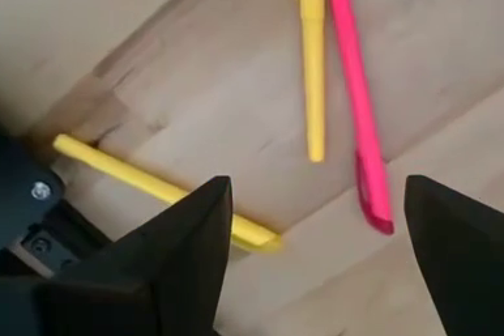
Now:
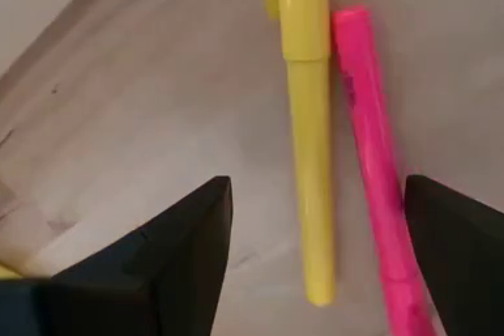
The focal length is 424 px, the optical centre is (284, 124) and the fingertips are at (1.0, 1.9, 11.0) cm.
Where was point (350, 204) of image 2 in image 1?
[335, 97]
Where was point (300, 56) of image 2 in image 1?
[312, 16]
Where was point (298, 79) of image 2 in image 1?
[308, 29]
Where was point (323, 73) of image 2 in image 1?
[321, 26]
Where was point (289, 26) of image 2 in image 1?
[305, 1]
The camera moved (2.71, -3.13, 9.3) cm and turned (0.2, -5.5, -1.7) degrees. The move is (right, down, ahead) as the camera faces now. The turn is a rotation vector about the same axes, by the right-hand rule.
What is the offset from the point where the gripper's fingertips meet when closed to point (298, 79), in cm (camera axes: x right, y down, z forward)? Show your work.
In image 1: (308, 29)
Lens distortion: small
Without the rotation = (308, 29) rotated by (-0.2, 5.5, 1.7) degrees = (352, 31)
Parallax in x = 352 - 298 = 54 px
Pixels from centre = 352 - 284 = 68 px
Depth = (focal length · move right - pixels from centre · move ahead) / parallax = (424 · 2.71 - 68 · 9.3) / 54 = (1149.04 - 632.4) / 54 = 516.64 / 54 = 9.6 cm
Right of the camera = (x - centre x) · depth / focal length = (298 - 284) · 9.6 / 424 = 0.3 cm
Down from the camera = (y - centre y) · depth / focal length = (79 - 124) · 9.6 / 424 = -1.0 cm
Offset = (right, down, depth) - fingertips = (0.3, -1.0, 9.6) - (1.0, 1.9, 11.0) = (-0.7, -2.9, -1.4) cm
Would the fingertips close on that exact spot? no
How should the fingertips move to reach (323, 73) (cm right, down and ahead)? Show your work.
In image 1: (321, 26)
Lens distortion: small
Without the rotation = (321, 26) rotated by (-0.2, 5.5, 1.7) degrees = (365, 28)
Parallax in y = 28 - 73 = -45 px
Pixels from centre = 28 - 124 = -96 px
Depth = (focal length · move down - pixels from centre · move ahead) / parallax = (424 · (-3.13) - (-96) · 9.3) / (-45) = (-1327.12 - (-892.8)) / (-45) = -434.32 / (-45) = 9.7 cm
Right of the camera = (x - centre x) · depth / focal length = (323 - 284) · 9.7 / 424 = 0.9 cm
Down from the camera = (y - centre y) · depth / focal length = (73 - 124) · 9.7 / 424 = -1.2 cm
Offset = (right, down, depth) - fingertips = (0.9, -1.2, 9.7) - (1.0, 1.9, 11.0) = (-0.1, -3.1, -1.3) cm
Would the fingertips close on that exact spot? no
